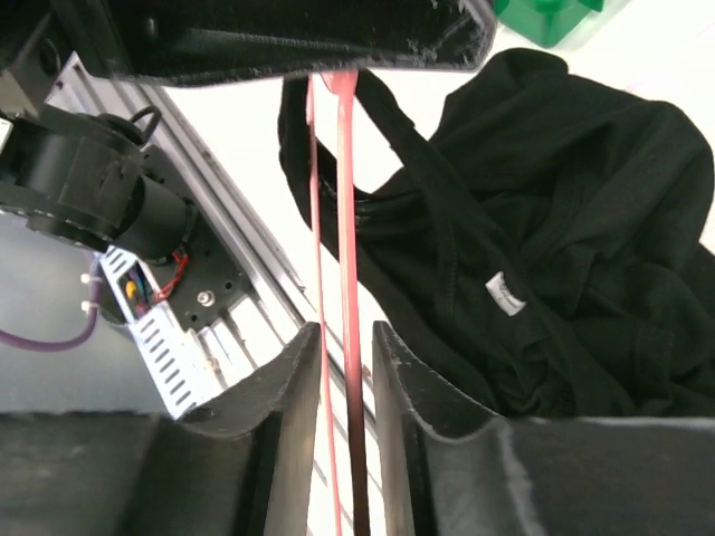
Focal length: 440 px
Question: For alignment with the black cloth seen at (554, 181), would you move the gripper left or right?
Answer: right

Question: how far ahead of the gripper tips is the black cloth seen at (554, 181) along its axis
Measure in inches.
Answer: 5.0

